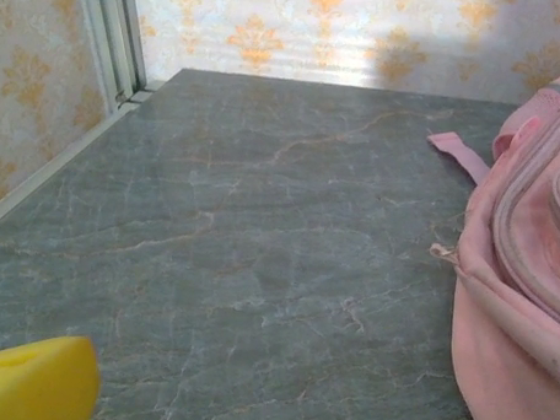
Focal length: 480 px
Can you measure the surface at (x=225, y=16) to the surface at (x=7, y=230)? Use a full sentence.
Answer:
Between the surface at (x=225, y=16) and the surface at (x=7, y=230), the distance is 29.4 cm.
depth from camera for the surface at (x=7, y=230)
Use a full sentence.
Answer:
The photo places the surface at (x=7, y=230) at a depth of 30.8 cm.
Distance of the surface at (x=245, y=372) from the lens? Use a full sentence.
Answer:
From the viewpoint of this photo, the surface at (x=245, y=372) is 22.4 cm away.
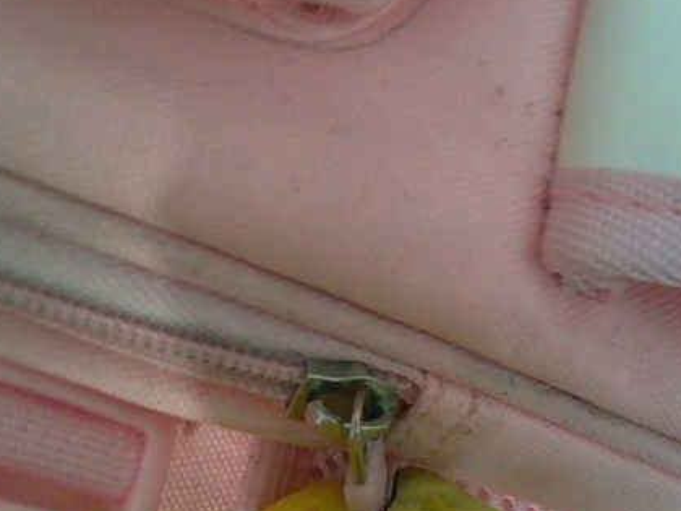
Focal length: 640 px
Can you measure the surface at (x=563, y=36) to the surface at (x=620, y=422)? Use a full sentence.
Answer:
Between the surface at (x=563, y=36) and the surface at (x=620, y=422), the distance is 5.1 cm.
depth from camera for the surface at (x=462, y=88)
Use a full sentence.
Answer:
The photo places the surface at (x=462, y=88) at a depth of 7.9 cm.
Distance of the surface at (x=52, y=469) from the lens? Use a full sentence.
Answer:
From the viewpoint of this photo, the surface at (x=52, y=469) is 8.3 cm away.
